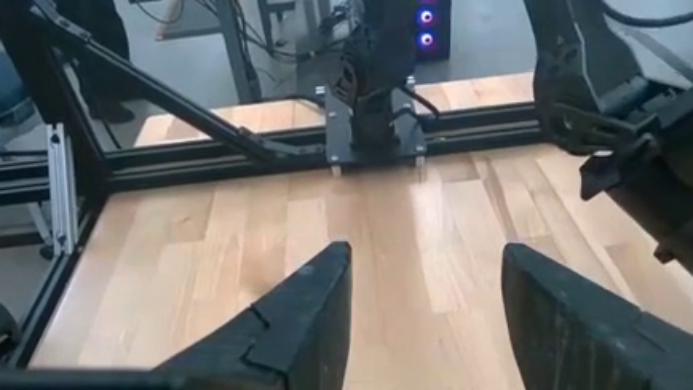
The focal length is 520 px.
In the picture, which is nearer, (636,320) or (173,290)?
(636,320)

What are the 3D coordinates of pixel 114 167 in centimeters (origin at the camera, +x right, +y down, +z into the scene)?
(-30.5, -3.7, 69.5)

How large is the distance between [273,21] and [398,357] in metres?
2.925

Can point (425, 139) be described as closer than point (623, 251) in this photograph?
No

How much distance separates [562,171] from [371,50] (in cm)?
27.7

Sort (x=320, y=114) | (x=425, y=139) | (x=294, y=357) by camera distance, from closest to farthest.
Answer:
(x=294, y=357)
(x=425, y=139)
(x=320, y=114)

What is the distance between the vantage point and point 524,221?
562 millimetres

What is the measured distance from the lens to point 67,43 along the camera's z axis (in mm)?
560

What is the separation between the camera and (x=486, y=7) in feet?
10.828

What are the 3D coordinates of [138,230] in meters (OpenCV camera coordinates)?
(-0.246, 0.043, 0.625)

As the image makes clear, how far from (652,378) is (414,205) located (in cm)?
55.1

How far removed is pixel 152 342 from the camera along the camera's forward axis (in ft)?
1.621

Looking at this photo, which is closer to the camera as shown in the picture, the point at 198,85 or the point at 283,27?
the point at 198,85

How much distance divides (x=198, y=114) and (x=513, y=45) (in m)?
2.593

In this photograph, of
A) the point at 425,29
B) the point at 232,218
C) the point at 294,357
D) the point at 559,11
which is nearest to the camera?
the point at 294,357

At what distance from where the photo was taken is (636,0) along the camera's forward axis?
3316mm

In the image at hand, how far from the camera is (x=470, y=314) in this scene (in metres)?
0.476

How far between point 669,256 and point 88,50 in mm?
586

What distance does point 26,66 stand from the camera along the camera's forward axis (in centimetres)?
56.9

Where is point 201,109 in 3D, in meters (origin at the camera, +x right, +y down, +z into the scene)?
(-0.172, -0.102, 0.628)

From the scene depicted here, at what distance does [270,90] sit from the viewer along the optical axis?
228.0cm

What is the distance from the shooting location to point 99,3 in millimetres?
2120

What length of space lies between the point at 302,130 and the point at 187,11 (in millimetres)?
2893
